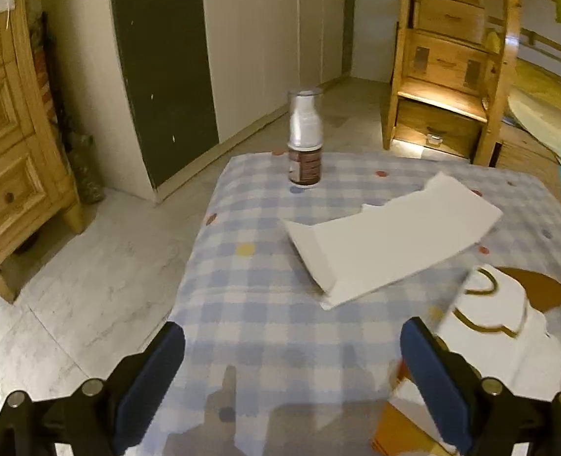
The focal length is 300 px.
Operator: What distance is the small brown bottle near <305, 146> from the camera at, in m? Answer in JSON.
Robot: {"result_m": 0.274}
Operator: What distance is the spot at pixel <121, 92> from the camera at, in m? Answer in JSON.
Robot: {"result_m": 0.764}
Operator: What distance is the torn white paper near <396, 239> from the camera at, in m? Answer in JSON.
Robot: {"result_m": 0.238}
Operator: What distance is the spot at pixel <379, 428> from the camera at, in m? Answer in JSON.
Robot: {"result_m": 0.127}
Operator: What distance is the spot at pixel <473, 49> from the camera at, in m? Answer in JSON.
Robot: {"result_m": 1.068}
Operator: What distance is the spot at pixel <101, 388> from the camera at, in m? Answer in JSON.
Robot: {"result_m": 0.064}
